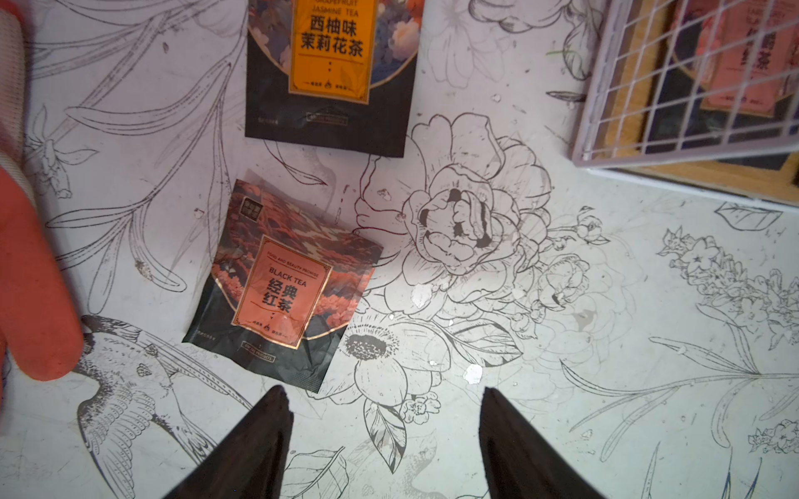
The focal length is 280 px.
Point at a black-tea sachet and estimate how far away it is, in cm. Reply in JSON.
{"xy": [281, 294], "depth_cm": 14.5}
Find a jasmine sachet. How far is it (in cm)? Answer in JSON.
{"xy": [329, 73], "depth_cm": 12.9}
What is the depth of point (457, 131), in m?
0.14
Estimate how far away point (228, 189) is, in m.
0.14
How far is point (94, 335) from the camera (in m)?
0.15
